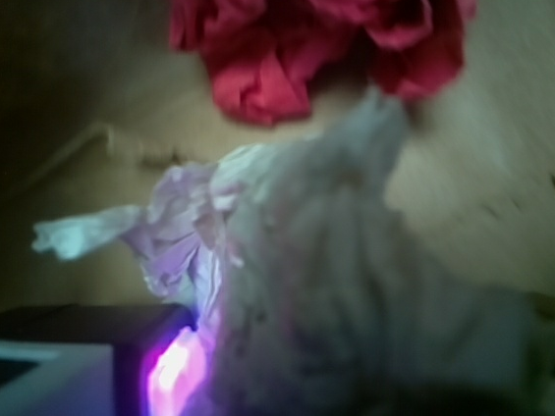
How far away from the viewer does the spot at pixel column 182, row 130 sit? I'd say 7.5 cm.
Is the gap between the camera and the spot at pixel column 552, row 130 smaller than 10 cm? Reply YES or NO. YES
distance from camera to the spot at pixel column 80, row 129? About 7.4 cm from the camera.
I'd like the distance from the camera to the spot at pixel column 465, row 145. It's 7.3 cm away.
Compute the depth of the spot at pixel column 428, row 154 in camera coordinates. Estimated at 7.1 cm.
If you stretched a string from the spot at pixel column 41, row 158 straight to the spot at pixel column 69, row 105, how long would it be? roughly 1.5 cm
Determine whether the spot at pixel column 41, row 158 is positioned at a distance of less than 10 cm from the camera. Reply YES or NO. YES
